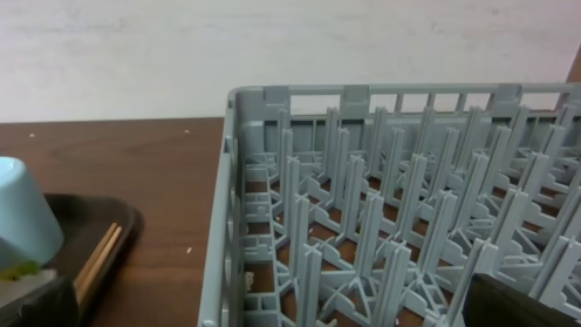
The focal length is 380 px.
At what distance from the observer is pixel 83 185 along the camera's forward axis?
1.399 ft

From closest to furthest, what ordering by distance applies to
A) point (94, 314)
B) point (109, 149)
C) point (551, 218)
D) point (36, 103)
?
point (94, 314) < point (551, 218) < point (109, 149) < point (36, 103)

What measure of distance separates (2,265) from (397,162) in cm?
36.2

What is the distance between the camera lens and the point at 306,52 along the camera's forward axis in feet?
1.872

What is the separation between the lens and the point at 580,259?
336 mm

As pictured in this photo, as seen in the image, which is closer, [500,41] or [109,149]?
[109,149]

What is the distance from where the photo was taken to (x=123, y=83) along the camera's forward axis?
1.858 feet

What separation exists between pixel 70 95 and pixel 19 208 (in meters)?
0.332

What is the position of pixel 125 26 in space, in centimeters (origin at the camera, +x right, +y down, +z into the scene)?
(-23.3, -19.4, 52.8)

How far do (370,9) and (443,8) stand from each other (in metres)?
0.106

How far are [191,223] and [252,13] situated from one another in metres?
0.319

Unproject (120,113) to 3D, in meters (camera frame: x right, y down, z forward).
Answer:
(-0.270, -0.080, 0.589)

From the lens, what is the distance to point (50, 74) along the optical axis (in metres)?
0.548

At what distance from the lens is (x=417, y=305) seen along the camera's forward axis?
0.921ft

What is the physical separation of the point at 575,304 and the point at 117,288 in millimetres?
364

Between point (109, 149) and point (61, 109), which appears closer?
point (109, 149)

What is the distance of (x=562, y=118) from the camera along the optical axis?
43.9 centimetres

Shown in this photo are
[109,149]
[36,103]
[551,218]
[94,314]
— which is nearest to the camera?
[94,314]

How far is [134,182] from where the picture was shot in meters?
0.438

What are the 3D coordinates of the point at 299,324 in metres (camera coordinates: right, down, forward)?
(0.002, 0.029, 0.069)

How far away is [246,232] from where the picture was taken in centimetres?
35.4

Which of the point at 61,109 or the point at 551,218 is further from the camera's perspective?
the point at 61,109

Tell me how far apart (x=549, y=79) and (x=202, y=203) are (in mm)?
587
